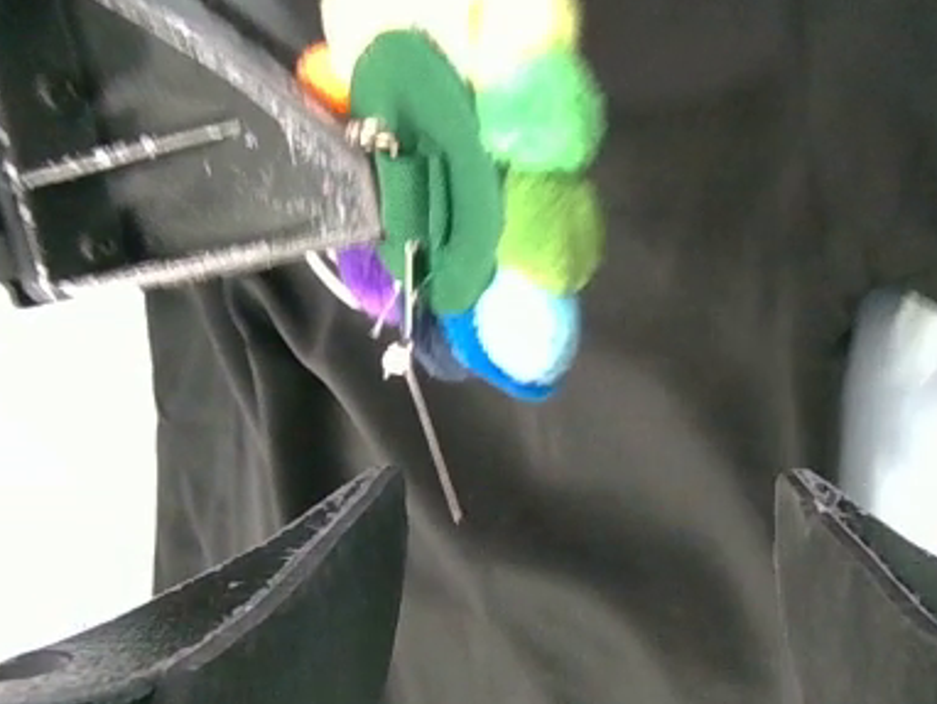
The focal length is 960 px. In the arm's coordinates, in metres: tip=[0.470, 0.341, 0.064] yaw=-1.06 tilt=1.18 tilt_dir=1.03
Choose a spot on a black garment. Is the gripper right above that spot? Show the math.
Black garment: pixel (906, 25)
Spot straight below the gripper: (773, 469)
Offset right in the picture ≈ 0.031 m
Offset up in the picture ≈ 0.072 m
Picture right, in the arm's axes = (cos(yaw), sin(yaw)) = (cos(-1.06), sin(-1.06)) = (0.489, -0.872)
Picture up, in the arm's axes = (-sin(yaw), cos(yaw)) = (0.872, 0.489)
Move = offset right × picture right + offset up × picture up = 0.031 × (0.489, -0.872) + 0.072 × (0.872, 0.489) = (0.078, 0.008) m
Goal = tip + move = (0.470, 0.341) + (0.078, 0.008) = (0.548, 0.349) m
Length of the move = √(0.078² + 0.008²) = 0.078 m
Lined up (within 0.02 m)? 0.078 ≥ 0.02, so no
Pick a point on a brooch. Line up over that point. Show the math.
Brooch: pixel (477, 148)
Spot straight below the gripper: (773, 469)
Offset right in the picture ≈ 0.001 m
Offset up in the picture ≈ 0.049 m
Picture right, in the arm's axes = (cos(yaw), sin(yaw)) = (cos(-1.06), sin(-1.06)) = (0.489, -0.872)
Picture up, in the arm's axes = (-sin(yaw), cos(yaw)) = (0.872, 0.489)
Move = offset right × picture right + offset up × picture up = 0.001 × (0.489, -0.872) + 0.049 × (0.872, 0.489) = (0.043, 0.023) m
Goal = tip + move = (0.470, 0.341) + (0.043, 0.023) = (0.513, 0.364) m
Length of the move = √(0.043² + 0.023²) = 0.049 m
Lined up to begin with (within 0.02 m)? 0.049 ≥ 0.02, so no
